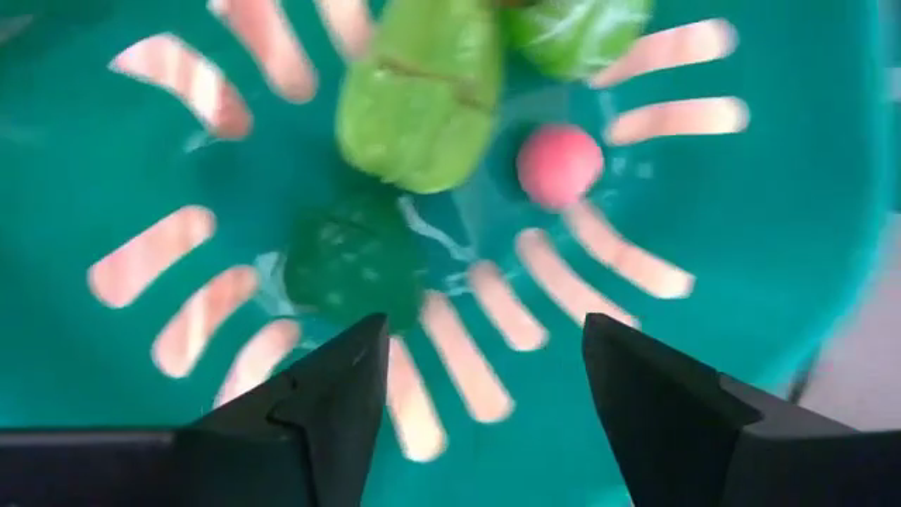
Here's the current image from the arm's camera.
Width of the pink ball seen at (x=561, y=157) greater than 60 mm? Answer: Nope.
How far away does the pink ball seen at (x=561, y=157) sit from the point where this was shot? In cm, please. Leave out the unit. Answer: 17.6
